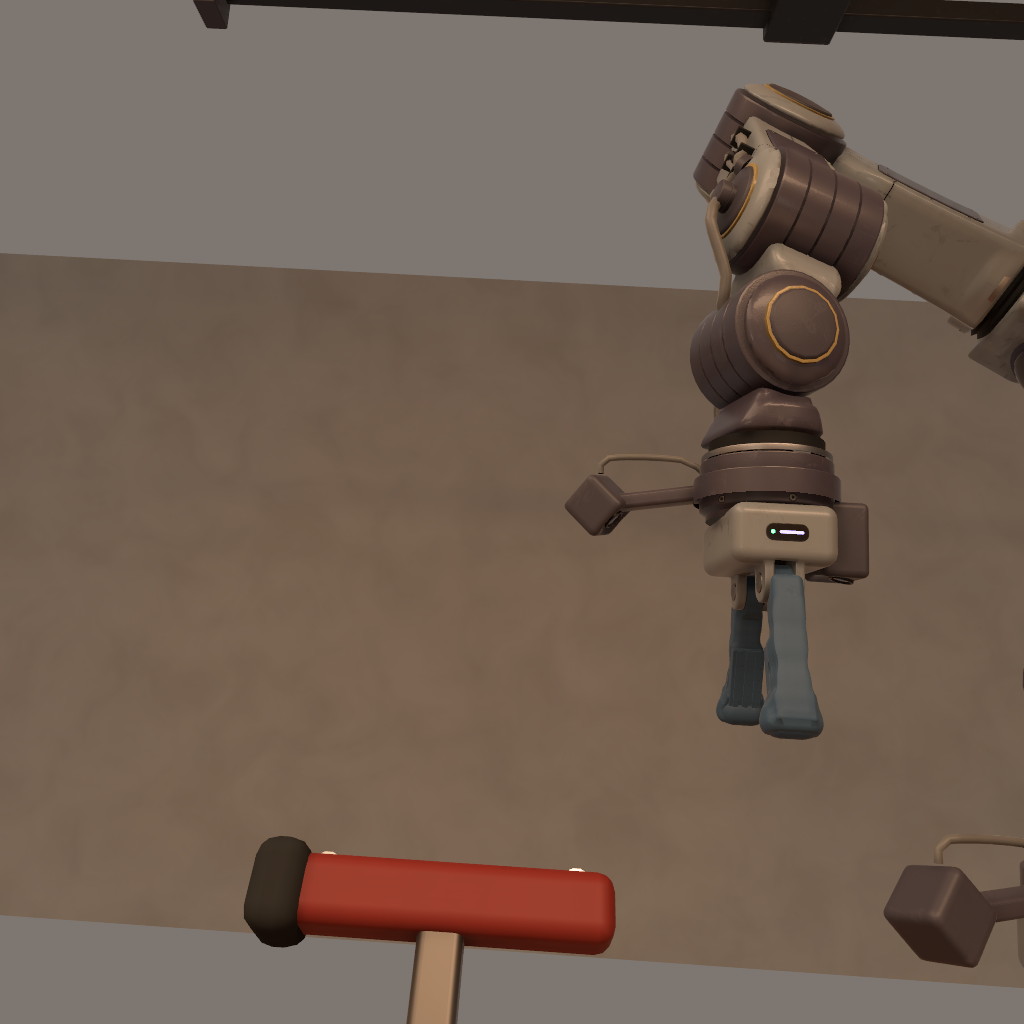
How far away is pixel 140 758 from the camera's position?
13.308 feet

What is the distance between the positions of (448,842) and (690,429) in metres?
2.27

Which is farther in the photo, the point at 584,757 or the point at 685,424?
the point at 685,424

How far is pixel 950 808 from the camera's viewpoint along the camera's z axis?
3968 mm

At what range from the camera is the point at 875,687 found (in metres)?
4.07

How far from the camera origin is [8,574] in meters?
4.21

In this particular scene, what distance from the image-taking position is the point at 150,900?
3948 millimetres

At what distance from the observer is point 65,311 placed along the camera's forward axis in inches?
174.98

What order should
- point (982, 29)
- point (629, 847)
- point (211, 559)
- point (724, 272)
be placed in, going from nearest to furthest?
1. point (724, 272)
2. point (982, 29)
3. point (629, 847)
4. point (211, 559)

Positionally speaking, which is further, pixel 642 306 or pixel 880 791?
pixel 642 306

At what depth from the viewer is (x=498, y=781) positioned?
4.02 metres

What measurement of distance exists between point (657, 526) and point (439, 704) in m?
1.35

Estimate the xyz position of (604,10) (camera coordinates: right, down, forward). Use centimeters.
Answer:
(16.4, -88.8, 153.6)

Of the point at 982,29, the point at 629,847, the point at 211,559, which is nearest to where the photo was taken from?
the point at 982,29

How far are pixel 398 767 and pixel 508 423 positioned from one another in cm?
172.8

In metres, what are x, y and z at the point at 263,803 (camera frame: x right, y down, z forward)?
(-1.150, 1.349, 4.014)

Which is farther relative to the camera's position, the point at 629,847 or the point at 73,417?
the point at 73,417

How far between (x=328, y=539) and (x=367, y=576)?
266 millimetres

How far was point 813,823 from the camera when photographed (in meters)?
3.96

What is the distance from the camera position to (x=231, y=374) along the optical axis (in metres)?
4.37

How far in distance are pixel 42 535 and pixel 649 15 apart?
12.607ft

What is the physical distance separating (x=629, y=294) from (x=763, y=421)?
418.1 cm

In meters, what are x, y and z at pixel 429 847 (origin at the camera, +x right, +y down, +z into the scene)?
(-0.378, 1.535, 3.970)
